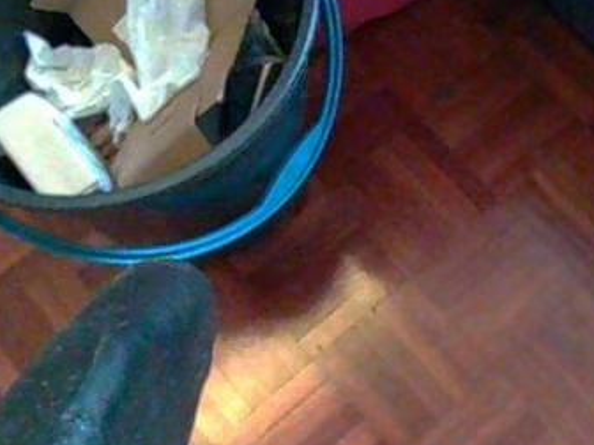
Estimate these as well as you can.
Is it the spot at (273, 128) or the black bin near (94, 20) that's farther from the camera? The black bin near (94, 20)
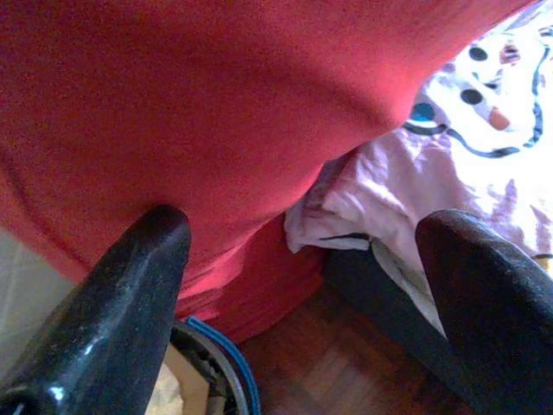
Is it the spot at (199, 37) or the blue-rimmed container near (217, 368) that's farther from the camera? The blue-rimmed container near (217, 368)
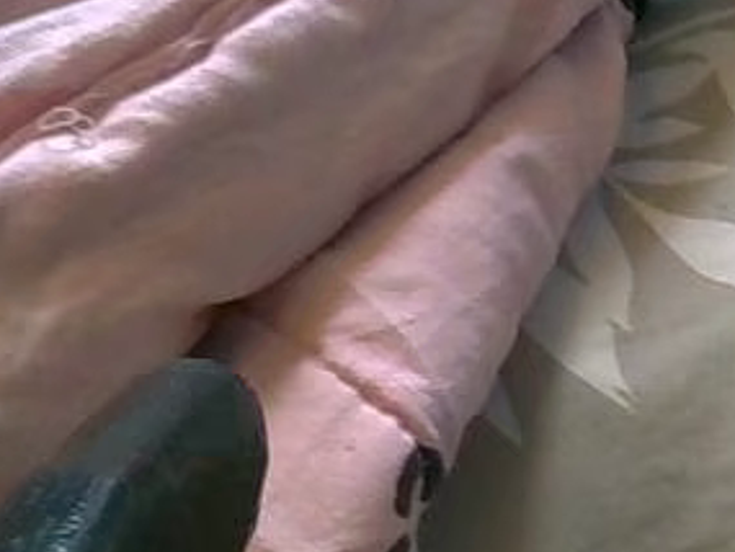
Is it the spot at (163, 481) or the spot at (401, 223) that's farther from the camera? The spot at (401, 223)
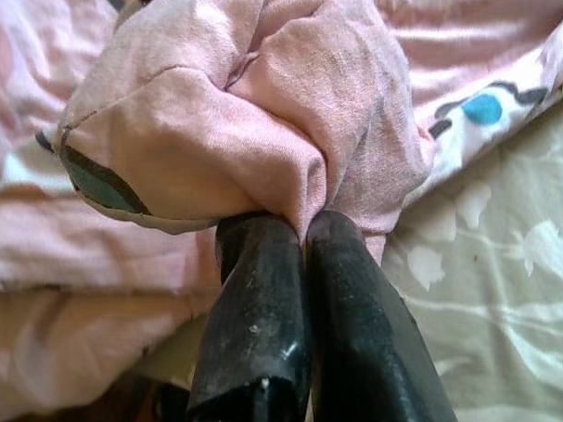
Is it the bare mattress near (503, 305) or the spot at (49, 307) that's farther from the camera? The bare mattress near (503, 305)
